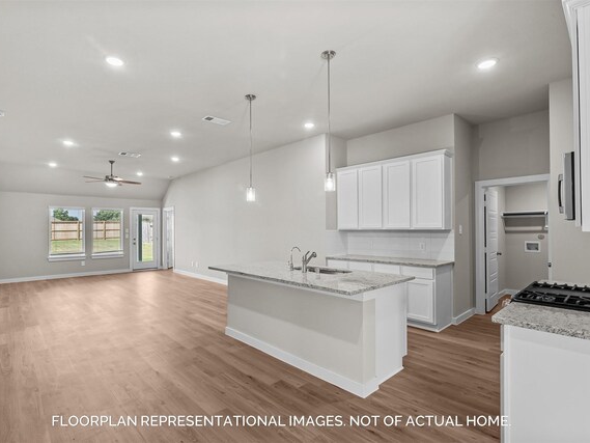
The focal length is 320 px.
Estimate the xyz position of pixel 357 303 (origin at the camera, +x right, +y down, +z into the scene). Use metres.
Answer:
(0.52, 0.69, 2.75)

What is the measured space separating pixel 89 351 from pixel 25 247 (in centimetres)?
690

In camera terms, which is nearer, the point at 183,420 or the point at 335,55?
the point at 183,420

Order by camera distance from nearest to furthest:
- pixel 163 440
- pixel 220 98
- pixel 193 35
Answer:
pixel 163 440 < pixel 193 35 < pixel 220 98

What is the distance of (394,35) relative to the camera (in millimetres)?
2668

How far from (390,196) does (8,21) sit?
14.7 feet

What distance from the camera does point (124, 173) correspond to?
8.65m

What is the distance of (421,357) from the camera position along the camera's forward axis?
3.49 meters

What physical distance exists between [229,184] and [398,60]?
513 centimetres

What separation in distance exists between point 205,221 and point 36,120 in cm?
437

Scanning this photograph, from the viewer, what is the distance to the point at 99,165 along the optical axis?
7575 mm

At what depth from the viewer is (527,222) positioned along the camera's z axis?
610 centimetres

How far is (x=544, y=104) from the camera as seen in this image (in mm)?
4190

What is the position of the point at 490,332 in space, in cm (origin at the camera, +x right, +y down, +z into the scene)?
(251, 143, 425)

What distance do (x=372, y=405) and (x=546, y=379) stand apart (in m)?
1.30

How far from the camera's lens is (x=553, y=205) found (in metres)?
3.75

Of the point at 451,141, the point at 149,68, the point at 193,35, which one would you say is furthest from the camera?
the point at 451,141

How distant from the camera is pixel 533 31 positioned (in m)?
2.67

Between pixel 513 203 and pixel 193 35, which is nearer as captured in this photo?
pixel 193 35

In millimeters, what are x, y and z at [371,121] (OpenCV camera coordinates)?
(1126, -1471, 4823)

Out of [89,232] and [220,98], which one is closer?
[220,98]

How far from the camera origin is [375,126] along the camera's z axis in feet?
16.5

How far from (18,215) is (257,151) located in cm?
696
